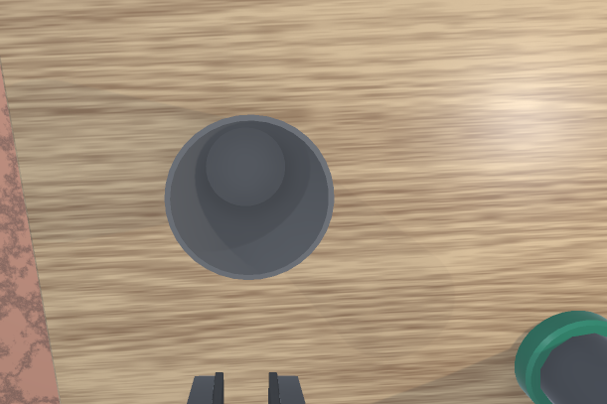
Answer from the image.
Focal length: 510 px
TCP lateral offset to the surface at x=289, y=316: Right: 1.4 inches.
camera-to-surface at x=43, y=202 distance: 14.9 inches.
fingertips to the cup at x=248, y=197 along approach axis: 11.1 inches.
